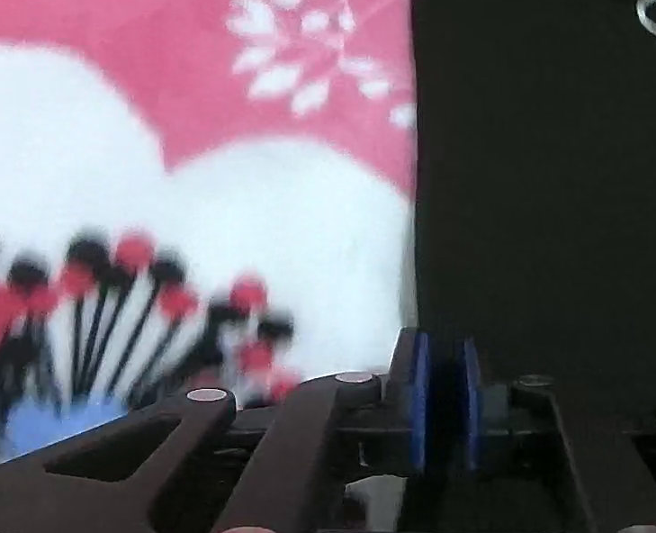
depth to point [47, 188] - 0.16 m
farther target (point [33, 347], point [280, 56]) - point [280, 56]
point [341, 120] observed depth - 0.22 m
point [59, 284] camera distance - 0.15 m
